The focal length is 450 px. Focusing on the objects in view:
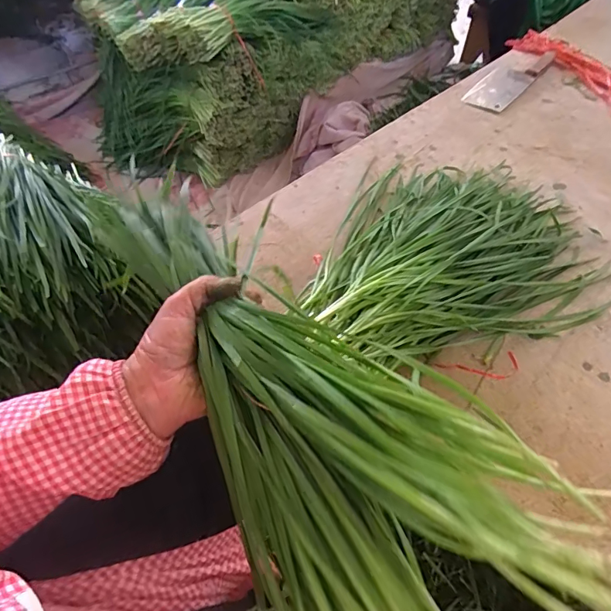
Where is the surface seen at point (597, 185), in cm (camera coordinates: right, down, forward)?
(46.5, -19.2, 71.7)

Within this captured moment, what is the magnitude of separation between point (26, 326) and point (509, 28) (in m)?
1.559

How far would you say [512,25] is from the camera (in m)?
1.389

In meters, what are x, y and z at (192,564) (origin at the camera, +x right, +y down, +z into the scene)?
(-0.093, 0.214, 0.373)

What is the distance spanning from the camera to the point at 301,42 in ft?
3.992

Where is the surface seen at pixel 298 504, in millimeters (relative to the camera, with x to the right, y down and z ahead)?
(-4, 123, 279)

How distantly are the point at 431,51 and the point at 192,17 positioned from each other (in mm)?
941

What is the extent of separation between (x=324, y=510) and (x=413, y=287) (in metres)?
0.269

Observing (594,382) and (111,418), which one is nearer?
(111,418)

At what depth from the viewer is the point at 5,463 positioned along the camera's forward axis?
0.892ft

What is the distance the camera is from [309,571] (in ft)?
0.890

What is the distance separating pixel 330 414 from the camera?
0.274 metres

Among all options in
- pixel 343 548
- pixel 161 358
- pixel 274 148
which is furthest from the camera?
pixel 274 148

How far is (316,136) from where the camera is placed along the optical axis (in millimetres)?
1348

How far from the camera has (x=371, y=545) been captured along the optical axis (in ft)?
0.880

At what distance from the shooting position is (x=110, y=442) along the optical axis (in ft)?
0.939

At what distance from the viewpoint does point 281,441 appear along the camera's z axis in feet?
0.941

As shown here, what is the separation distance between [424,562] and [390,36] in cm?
143.5

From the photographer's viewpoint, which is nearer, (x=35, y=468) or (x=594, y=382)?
(x=35, y=468)

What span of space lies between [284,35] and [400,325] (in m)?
1.025

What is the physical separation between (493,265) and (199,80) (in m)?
0.967

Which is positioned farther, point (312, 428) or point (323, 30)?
point (323, 30)

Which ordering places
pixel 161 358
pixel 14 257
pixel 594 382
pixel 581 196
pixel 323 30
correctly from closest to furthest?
pixel 161 358 → pixel 594 382 → pixel 14 257 → pixel 581 196 → pixel 323 30
